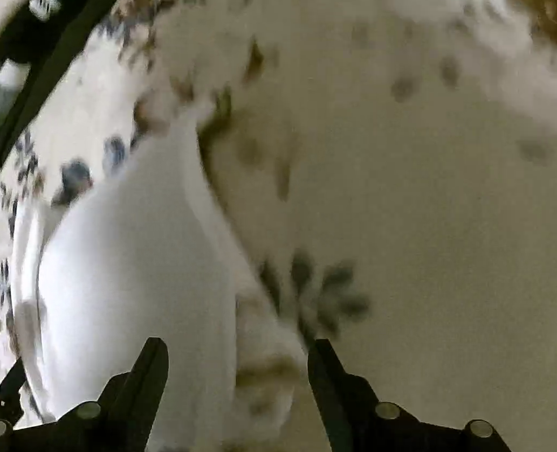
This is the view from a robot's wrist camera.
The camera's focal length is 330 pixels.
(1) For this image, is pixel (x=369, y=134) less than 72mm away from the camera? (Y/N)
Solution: N
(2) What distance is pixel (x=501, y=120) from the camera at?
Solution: Around 139mm
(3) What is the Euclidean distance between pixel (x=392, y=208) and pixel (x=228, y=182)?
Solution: Around 101mm
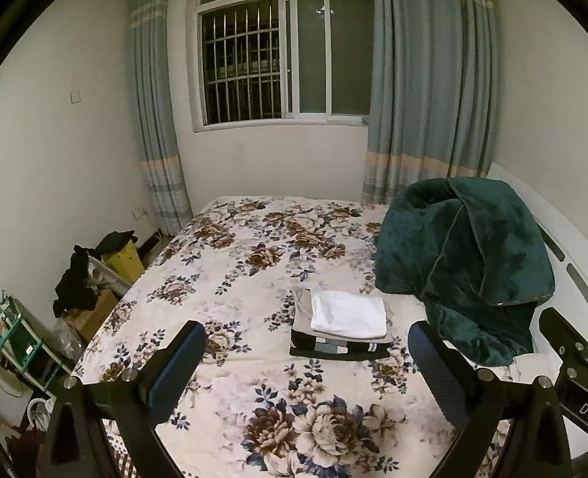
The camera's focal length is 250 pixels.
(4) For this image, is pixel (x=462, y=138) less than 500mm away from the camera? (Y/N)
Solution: N
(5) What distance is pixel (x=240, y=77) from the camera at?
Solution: Around 1783mm
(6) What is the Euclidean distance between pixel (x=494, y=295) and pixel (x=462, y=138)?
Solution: Around 1098mm
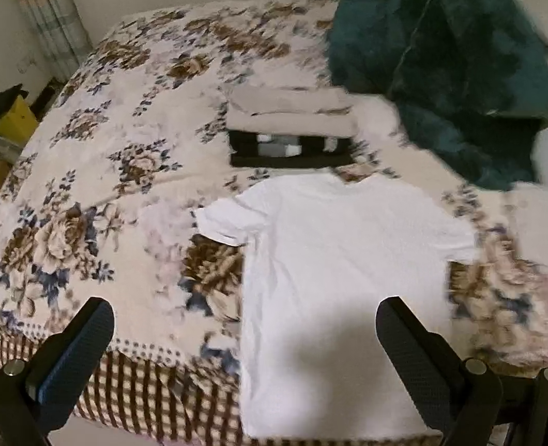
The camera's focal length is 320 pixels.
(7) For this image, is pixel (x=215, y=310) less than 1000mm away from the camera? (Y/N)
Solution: Y
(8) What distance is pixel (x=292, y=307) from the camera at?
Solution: Around 635mm
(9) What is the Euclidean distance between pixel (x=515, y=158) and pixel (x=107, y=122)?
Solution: Around 1342mm
